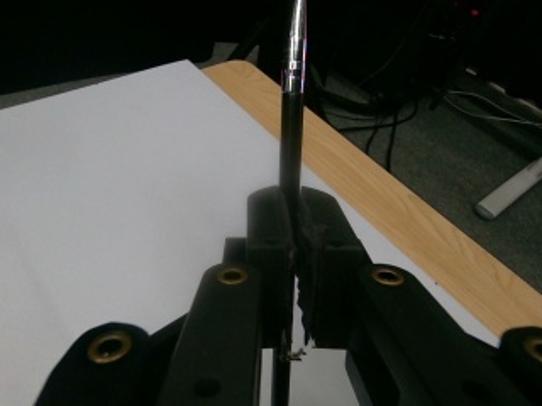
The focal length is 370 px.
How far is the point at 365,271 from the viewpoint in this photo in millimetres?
73

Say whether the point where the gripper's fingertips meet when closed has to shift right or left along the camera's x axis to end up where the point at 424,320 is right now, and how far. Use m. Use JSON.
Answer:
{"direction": "right", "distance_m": 0.022}

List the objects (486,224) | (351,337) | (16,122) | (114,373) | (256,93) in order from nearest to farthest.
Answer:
(114,373) → (351,337) → (16,122) → (256,93) → (486,224)

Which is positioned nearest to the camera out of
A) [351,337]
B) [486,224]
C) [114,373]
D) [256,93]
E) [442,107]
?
[114,373]

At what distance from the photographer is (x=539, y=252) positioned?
1.27 m

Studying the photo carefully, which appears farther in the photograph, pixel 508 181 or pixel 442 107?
pixel 442 107

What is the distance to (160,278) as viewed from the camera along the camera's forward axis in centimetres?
28.2

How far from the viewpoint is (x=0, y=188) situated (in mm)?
308

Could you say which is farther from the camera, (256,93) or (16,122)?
(256,93)

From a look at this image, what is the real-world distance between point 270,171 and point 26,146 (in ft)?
0.79

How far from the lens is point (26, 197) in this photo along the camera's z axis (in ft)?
1.01

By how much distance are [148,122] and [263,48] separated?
3.970 ft

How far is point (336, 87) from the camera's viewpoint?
1.68 meters

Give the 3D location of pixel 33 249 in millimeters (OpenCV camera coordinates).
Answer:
(-187, 37, 279)

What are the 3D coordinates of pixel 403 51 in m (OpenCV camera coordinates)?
(0.478, -0.548, 1.350)

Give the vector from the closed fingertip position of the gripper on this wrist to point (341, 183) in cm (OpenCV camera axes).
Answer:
(7.4, -2.8, 30.0)

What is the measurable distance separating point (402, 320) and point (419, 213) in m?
0.37

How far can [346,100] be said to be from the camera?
62.38 inches

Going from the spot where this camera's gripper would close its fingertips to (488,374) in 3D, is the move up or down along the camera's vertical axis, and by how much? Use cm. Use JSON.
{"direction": "down", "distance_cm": 1.7}

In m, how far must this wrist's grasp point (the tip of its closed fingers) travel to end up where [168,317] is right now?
0.19

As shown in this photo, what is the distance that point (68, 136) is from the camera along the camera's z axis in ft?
1.19

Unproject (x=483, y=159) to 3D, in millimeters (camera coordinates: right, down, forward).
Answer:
(868, -177, 1547)

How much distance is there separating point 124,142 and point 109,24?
0.68 meters

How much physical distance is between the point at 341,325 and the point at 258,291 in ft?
0.07

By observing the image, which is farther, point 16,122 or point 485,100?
point 485,100

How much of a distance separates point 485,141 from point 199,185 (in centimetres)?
163.7

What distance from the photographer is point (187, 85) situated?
44.7cm
